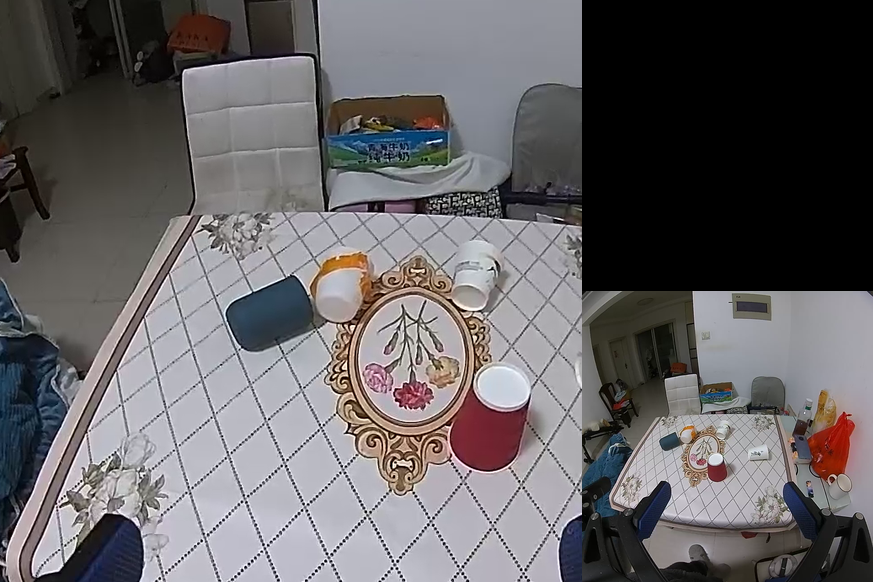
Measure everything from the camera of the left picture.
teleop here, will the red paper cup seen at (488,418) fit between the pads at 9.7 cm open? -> yes
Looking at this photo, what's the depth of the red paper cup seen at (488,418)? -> 48.4 cm
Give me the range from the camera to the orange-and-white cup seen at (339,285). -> 65.9 cm
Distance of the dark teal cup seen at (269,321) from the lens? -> 63.9 cm
